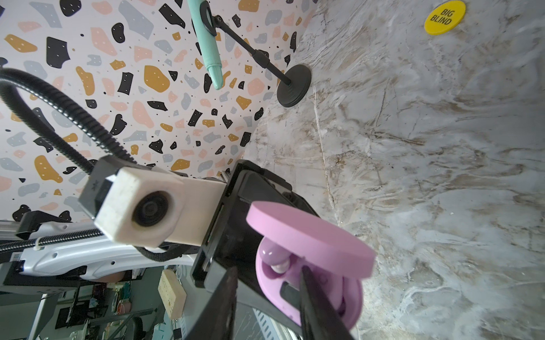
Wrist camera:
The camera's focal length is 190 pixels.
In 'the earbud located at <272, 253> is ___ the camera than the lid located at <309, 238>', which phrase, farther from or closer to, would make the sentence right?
farther from

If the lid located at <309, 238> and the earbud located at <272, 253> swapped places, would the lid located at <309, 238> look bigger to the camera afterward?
no

